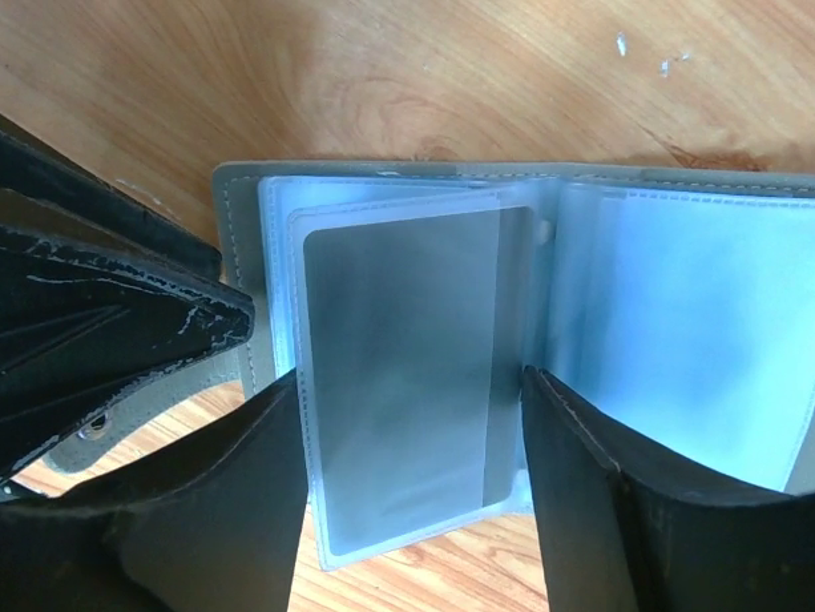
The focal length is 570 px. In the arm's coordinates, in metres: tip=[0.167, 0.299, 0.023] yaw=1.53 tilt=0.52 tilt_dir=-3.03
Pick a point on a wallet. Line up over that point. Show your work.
Wallet: at (705, 292)
Going straight down, the gripper lands at: (397, 385)
Offset right in the image ~ 0.070 m
Offset up in the image ~ 0.030 m
Image right, in the arm's axes = (cos(yaw), sin(yaw)) = (cos(1.53), sin(1.53)) = (0.041, 0.999)
Image up, in the arm's axes = (-sin(yaw), cos(yaw)) = (-0.999, 0.041)
Move = offset right * image right + offset up * image up = 0.070 * (0.041, 0.999) + 0.030 * (-0.999, 0.041) = (-0.027, 0.071) m
New position = tip + move = (0.167, 0.299) + (-0.027, 0.071) = (0.140, 0.370) m
Length of the move = sqrt((-0.027)**2 + 0.071**2) = 0.076 m
Already lined up (within 0.02 m)? 0.076 >= 0.02, so no
